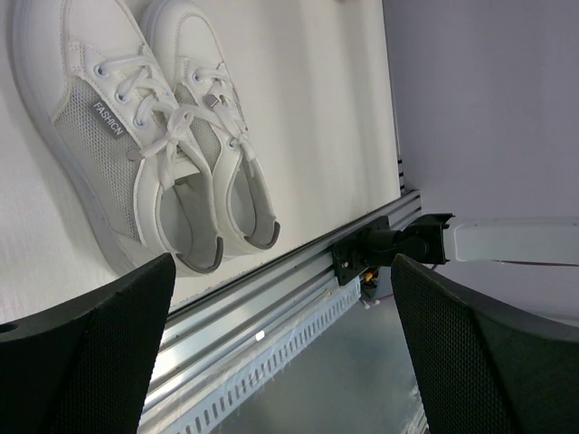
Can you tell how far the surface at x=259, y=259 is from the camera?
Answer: 431 mm
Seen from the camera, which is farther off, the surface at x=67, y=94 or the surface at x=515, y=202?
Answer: the surface at x=515, y=202
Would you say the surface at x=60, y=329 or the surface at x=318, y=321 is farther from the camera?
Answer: the surface at x=318, y=321
